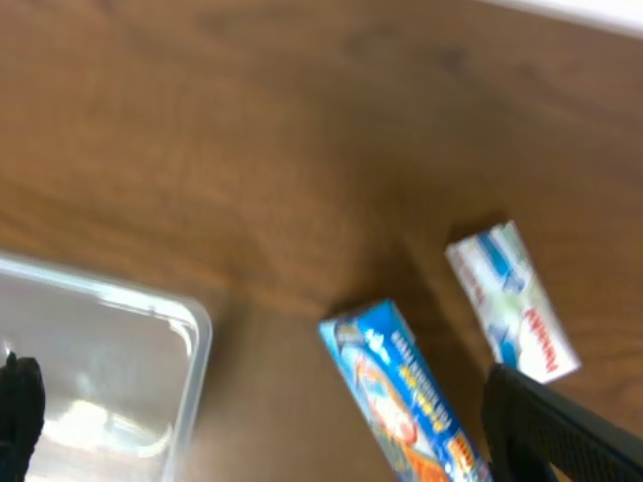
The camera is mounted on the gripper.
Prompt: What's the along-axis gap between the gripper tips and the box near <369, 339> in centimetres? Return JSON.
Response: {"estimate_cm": 14.0}

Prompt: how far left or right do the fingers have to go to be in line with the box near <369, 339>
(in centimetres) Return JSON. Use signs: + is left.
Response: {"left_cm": -6.3}

